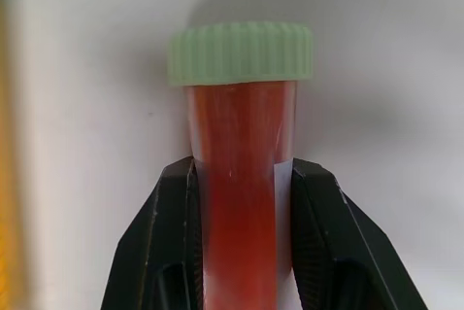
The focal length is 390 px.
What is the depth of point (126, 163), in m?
0.108
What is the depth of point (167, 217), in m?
0.072
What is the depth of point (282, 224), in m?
0.088
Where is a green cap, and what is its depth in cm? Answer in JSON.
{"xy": [247, 51], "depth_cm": 7.5}
